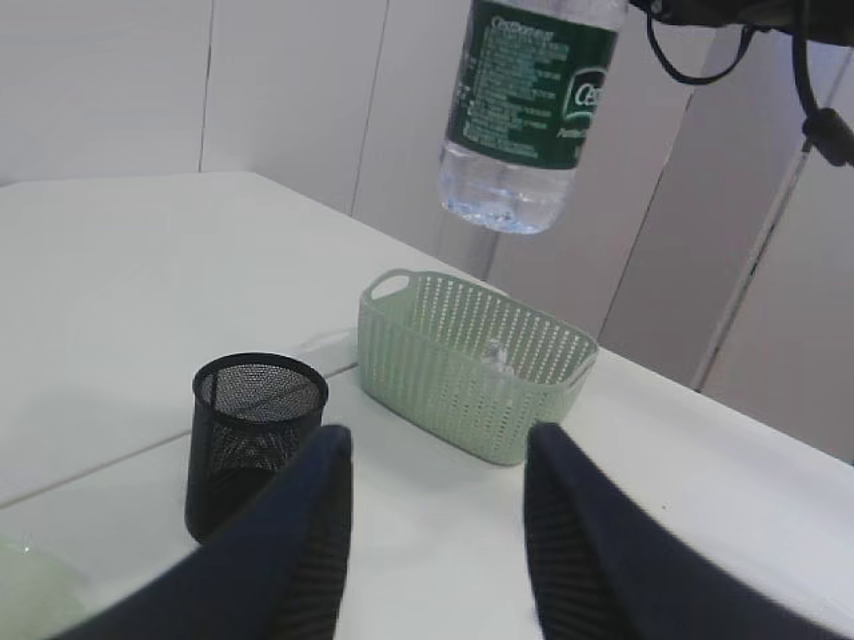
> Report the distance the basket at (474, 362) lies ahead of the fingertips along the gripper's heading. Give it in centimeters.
37.0 cm
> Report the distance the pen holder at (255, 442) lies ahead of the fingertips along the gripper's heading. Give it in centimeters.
22.6 cm
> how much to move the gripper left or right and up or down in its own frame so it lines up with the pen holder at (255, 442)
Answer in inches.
Left: 4.1 in and down: 5.7 in
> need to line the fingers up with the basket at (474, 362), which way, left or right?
Right
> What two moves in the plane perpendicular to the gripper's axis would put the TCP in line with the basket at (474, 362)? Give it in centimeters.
Right: 3.2 cm and down: 16.4 cm
